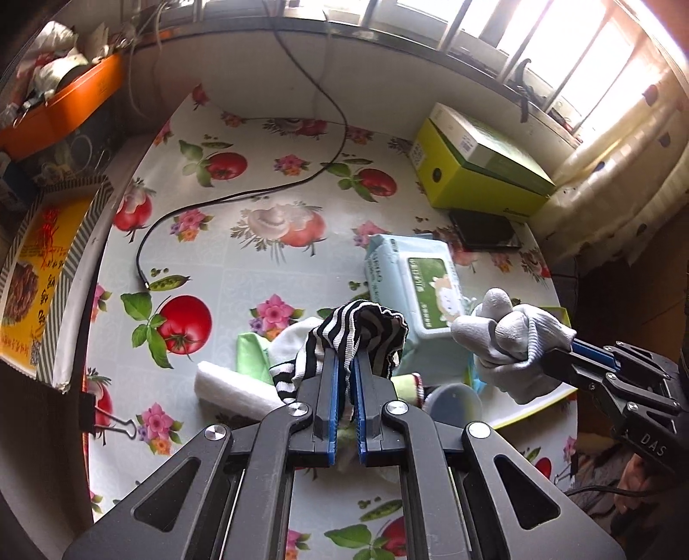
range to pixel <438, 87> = 359 millimeters.
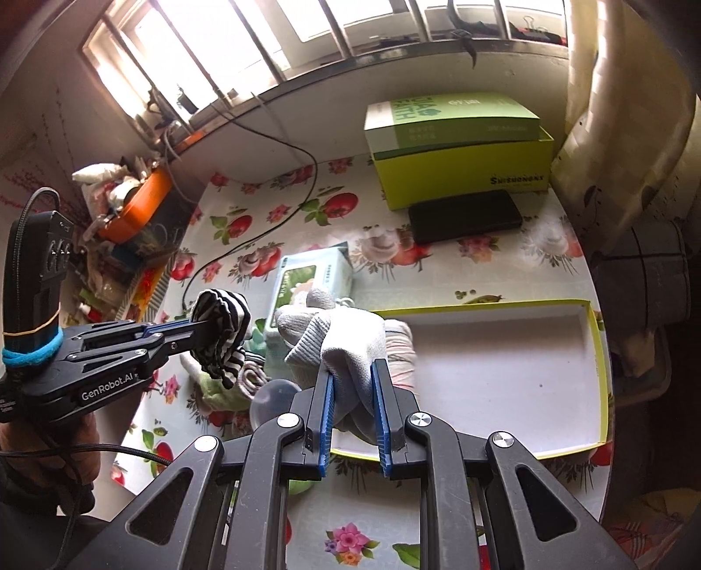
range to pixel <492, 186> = 345 millimeters.
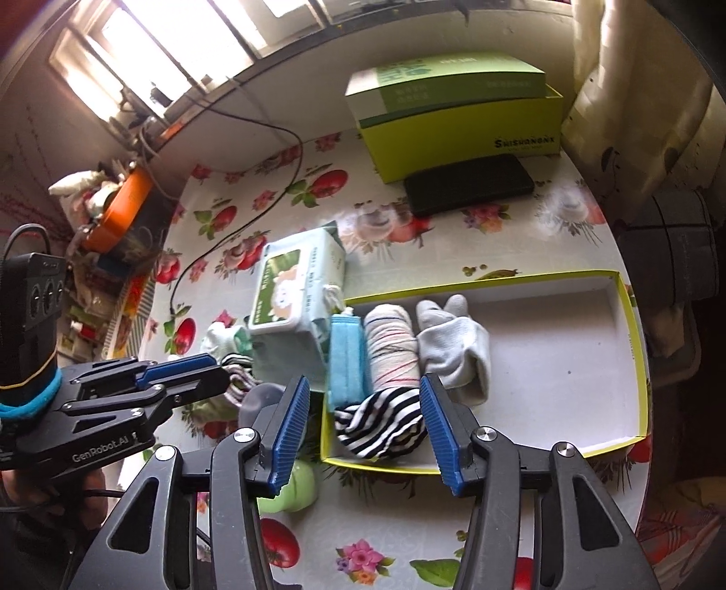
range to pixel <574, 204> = 249 millimeters.
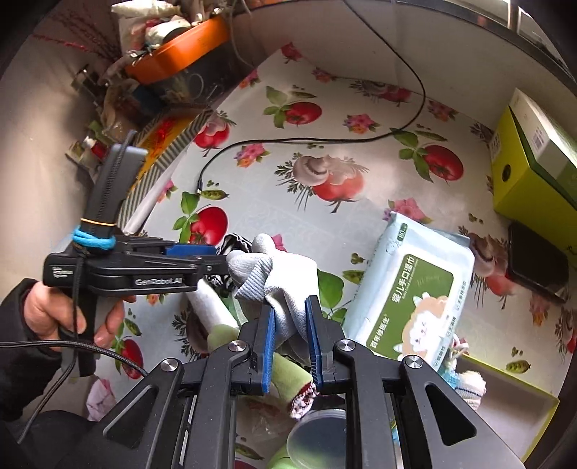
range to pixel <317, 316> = 97 millimeters.
